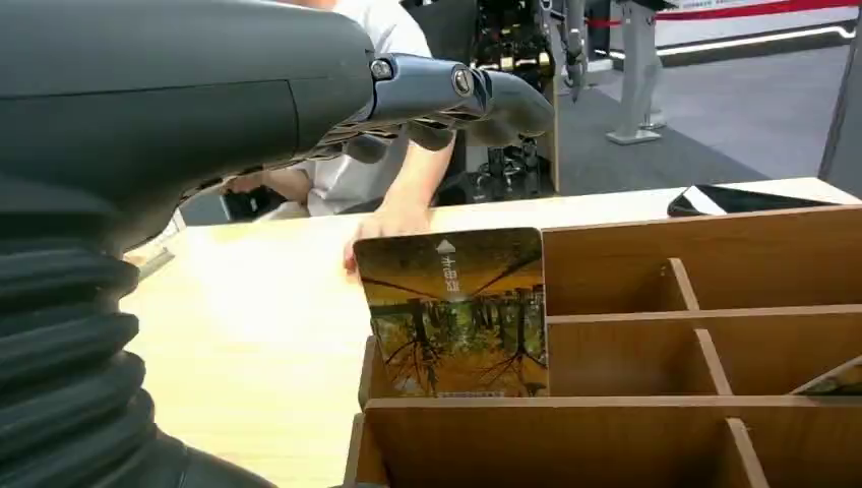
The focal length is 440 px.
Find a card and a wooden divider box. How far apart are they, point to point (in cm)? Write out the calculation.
Card: at (456, 311), depth ~ 12.6 cm
Wooden divider box: at (700, 254), depth ~ 13.9 cm
Difference across the image ~ 8.0 cm
Depth difference = 13.9 - 12.6 = 1.3 cm
Straight-line distance = sqrt(difference across the image**2 + depth difference**2) = sqrt(8.0**2 + 1.3**2) = 8.1 cm
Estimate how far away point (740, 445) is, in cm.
10.0
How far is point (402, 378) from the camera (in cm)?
14.0
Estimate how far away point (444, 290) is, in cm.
12.3
